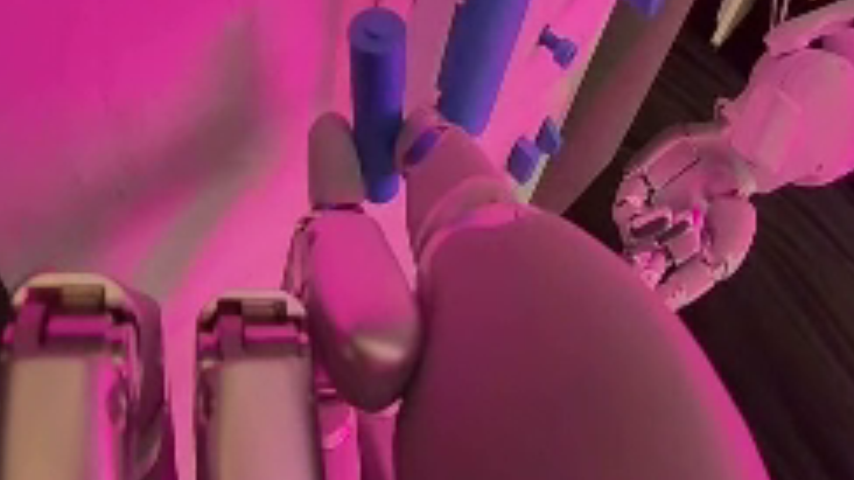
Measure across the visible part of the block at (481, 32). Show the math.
True size: about 2.3 cm
Opposite edges: (454, 23), (517, 45)
Apparent size = sqrt((517 - 454)^2 + (45 - 23)^2) = 67 px
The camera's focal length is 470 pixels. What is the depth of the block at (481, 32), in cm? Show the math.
Distance from the camera = focal length * true size / apparent size = 470 * 2.3 / 67 = 16.1 cm
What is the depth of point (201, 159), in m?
0.13
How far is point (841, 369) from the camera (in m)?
1.30
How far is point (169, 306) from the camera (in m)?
0.15
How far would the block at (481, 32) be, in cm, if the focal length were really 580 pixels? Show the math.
Distance from the camera = focal length * true size / apparent size = 580 * 2.3 / 67 = 19.9 cm
